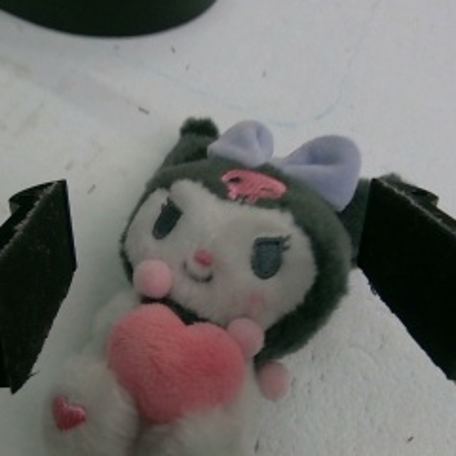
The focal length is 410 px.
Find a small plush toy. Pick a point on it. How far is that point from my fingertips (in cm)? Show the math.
Where the fingertips would meet: at (216, 251), depth ≈ 11.2 cm
Small plush toy: at (238, 242), depth ≈ 10.4 cm
Ahead = object depth - fingertip depth = 10.4 - 11.2 = -0.8 cm
Right of the fingertips ≈ 0.5 cm
Down from the fingertips ≈ -0.3 cm
Straight-line distance = √(ahead² + right² + down²) = √((-0.8)² + 0.5² + (-0.3)²) = 1.0 cm
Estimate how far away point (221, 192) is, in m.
0.11
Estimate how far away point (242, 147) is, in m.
0.13
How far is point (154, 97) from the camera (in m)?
0.20
